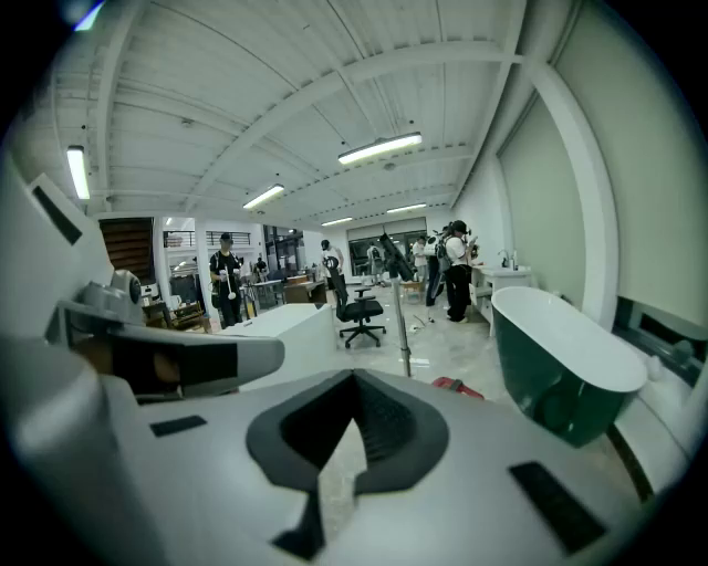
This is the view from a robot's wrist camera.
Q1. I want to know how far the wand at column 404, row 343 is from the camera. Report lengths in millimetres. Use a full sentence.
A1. Looking through the camera, the wand at column 404, row 343 is about 721 millimetres away.

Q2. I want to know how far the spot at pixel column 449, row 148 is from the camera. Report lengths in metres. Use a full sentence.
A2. The distance from the camera to the spot at pixel column 449, row 148 is 2.199 metres.

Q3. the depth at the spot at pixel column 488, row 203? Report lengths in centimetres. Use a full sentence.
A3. Relative to the camera, the spot at pixel column 488, row 203 sits at a depth of 234.0 centimetres.

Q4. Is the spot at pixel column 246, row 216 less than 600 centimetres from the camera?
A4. yes

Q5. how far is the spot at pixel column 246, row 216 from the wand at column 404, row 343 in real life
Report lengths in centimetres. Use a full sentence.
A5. The vector from the wand at column 404, row 343 to the spot at pixel column 246, row 216 has a length of 506.4 centimetres.

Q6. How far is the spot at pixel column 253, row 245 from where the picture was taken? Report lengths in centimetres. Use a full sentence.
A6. The camera is separated from the spot at pixel column 253, row 245 by 497.9 centimetres.

